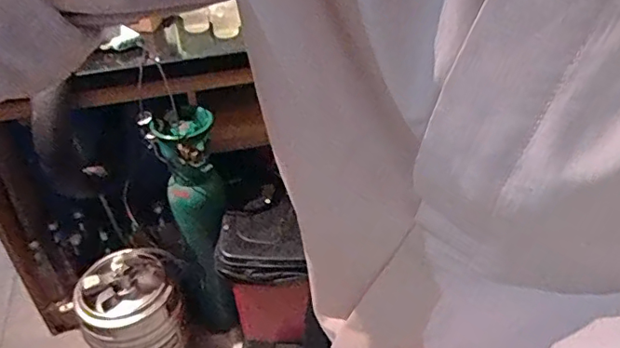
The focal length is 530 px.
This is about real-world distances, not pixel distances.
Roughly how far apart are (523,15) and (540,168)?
5.0cm

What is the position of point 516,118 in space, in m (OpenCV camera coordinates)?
(0.068, -0.018, 0.174)

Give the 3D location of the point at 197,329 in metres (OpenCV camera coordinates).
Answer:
(-0.298, 0.414, 1.415)

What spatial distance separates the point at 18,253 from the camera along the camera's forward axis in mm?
1257

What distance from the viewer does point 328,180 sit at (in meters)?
0.272

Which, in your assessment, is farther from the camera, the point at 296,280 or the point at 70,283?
the point at 70,283

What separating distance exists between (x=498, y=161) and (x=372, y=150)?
7.6 centimetres

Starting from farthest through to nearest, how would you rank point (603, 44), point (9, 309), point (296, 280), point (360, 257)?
point (9, 309)
point (296, 280)
point (360, 257)
point (603, 44)

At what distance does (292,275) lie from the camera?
1111 millimetres

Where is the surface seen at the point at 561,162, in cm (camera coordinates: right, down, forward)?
(8.1, -0.4, 17.0)

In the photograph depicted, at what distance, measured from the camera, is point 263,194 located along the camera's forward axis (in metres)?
1.240

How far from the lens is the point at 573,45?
0.536 feet

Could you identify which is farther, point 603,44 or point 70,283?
point 70,283

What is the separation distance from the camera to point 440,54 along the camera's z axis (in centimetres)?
18.9

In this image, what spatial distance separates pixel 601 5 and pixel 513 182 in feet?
0.205

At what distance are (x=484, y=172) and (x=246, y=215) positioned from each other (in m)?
1.027

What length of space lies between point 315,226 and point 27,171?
42.98 inches

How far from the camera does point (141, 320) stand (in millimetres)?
1191

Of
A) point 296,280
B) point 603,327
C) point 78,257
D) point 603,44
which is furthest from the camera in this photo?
point 78,257

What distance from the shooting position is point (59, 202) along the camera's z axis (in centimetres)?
129.6

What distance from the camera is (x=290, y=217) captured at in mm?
1183

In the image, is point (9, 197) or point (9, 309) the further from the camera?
point (9, 309)

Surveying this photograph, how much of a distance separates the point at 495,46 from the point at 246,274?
985 mm
